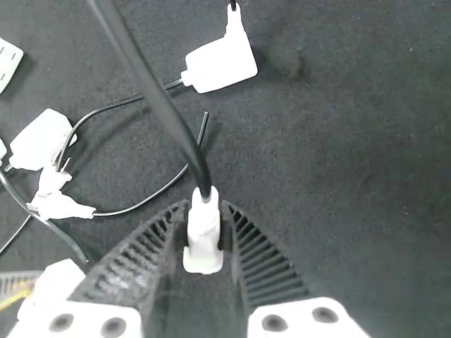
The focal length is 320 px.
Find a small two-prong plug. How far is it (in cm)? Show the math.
Position in the image: (203, 246)
Opposite edges: (187, 229), (220, 229)
Size in the image = 220 - 187 = 33 px
Physical size ≈ 1.2 cm
Depth = focal length × physical size / size in the image = 320 × 1.2 / 33 = 11.6 cm
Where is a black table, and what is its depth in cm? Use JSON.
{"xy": [351, 140], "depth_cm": 20.9}
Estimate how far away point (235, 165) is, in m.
0.23
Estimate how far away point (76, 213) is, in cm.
24.6
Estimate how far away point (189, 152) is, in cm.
10.1
